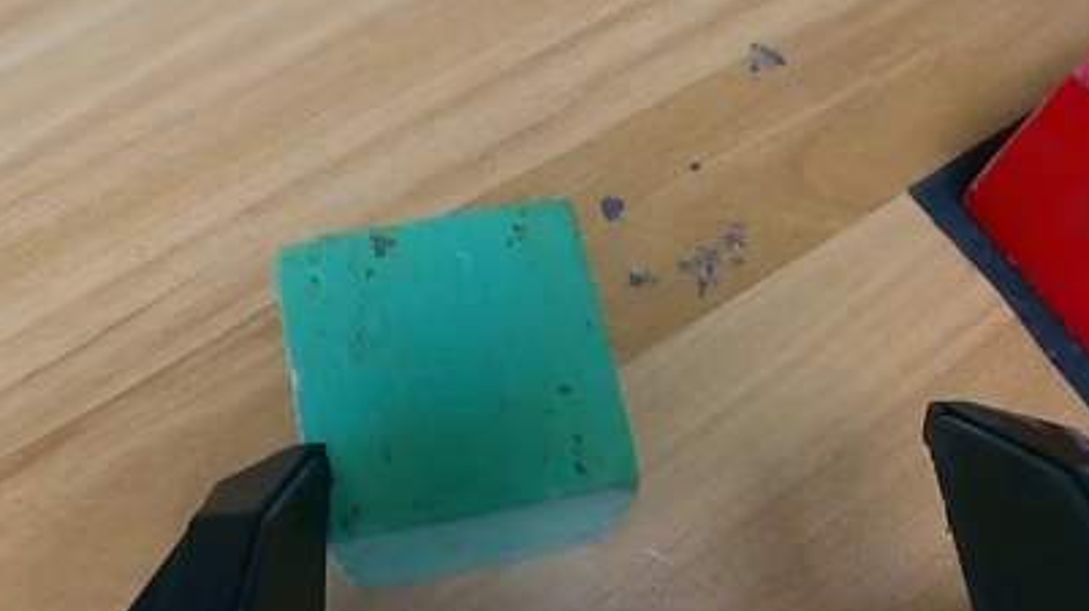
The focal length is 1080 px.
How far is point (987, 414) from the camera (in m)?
0.114
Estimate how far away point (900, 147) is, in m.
0.189
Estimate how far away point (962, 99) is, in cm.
19.3
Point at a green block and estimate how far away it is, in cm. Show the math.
Location: (457, 384)
Edge pixels: (297, 423), (613, 359)
Span in pixels = √((613 - 297)² + (423 - 359)²) = 322 px
Actual span ≈ 4.0 cm
Depth = focal length · actual span / span in pixels = 1080 · 4.0 / 322 = 13.4 cm
